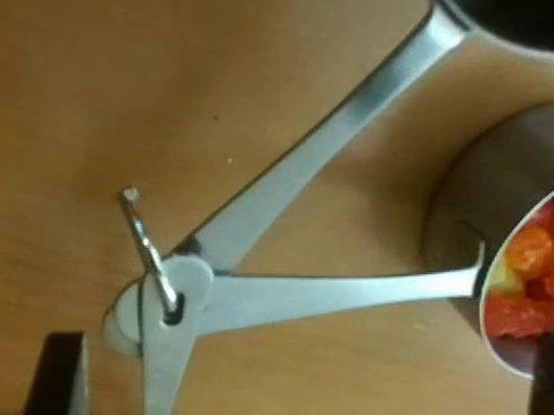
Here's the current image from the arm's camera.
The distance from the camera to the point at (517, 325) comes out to 0.244 meters.
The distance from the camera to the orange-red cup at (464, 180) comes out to 0.232 meters.
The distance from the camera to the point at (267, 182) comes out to 0.186 meters.
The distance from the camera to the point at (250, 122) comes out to 0.213 meters.
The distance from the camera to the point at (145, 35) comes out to 0.193 meters.
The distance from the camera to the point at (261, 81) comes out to 0.208 meters.
